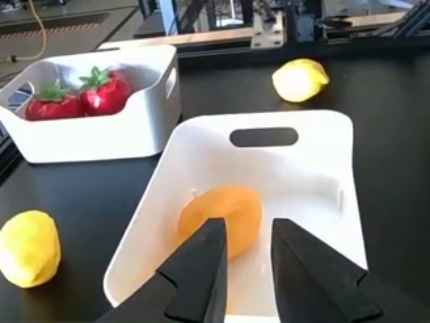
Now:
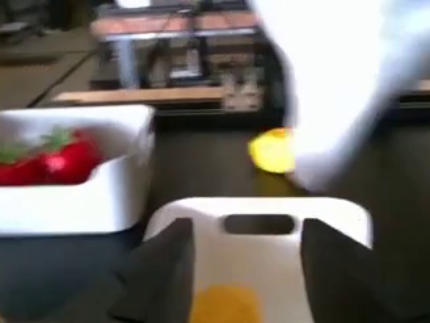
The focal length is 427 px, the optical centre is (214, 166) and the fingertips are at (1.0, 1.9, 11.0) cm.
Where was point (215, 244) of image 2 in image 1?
[223, 155]
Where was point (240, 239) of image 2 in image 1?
[244, 151]
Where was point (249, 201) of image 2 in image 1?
[254, 117]
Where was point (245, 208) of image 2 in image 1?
[250, 123]
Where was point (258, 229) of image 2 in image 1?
[262, 141]
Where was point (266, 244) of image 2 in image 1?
[268, 155]
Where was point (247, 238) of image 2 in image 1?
[250, 150]
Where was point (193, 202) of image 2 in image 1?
[203, 121]
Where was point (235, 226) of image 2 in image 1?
[240, 140]
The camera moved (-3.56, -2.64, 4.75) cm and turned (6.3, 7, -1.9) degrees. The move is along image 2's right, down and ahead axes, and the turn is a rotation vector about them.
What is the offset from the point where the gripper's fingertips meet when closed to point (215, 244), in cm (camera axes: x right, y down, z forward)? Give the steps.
Same point in image 1: (223, 155)
Lens distortion: small
Corrected for the turn = (223, 155) rotated by (-6.3, -7, 1.9) degrees = (170, 202)
Disparity in x = 170 - 215 = -45 px
Pixels from centre = 170 - 214 = -44 px
Depth = (focal length · move right - pixels from centre · move ahead) / disparity = (427 · (-3.56) - (-44) · 4.75) / (-45) = (-1520.12 - (-209)) / (-45) = -1311.12 / (-45) = 29.1 cm
Right of the camera = (x - centre x) · depth / focal length = (215 - 214) · 29.1 / 427 = 0.1 cm
Down from the camera = (y - centre y) · depth / focal length = (244 - 166) · 29.1 / 427 = 5.3 cm
From the fingertips = (right, down, depth) - fingertips = (0.1, 5.3, 29.1) - (1.0, 1.9, 11.0) = (-0.9, 3.4, 18.1) cm
Between the fingers? no
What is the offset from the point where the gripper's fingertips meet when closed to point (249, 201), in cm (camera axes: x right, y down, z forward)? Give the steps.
Same point in image 1: (254, 117)
Lens distortion: small
Corrected for the turn = (254, 117) rotated by (-6.3, -7, 1.9) degrees = (202, 165)
Disparity in x = 202 - 249 = -47 px
Pixels from centre = 202 - 214 = -12 px
Depth = (focal length · move right - pixels from centre · move ahead) / disparity = (427 · (-3.56) - (-12) · 4.75) / (-47) = (-1520.12 - (-57)) / (-47) = -1463.12 / (-47) = 31.1 cm
Right of the camera = (x - centre x) · depth / focal length = (249 - 214) · 31.1 / 427 = 2.5 cm
Down from the camera = (y - centre y) · depth / focal length = (201 - 166) · 31.1 / 427 = 2.5 cm
From the fingertips = (right, down, depth) - fingertips = (2.5, 2.5, 31.1) - (1.0, 1.9, 11.0) = (1.5, 0.6, 20.1) cm
Between the fingers? no
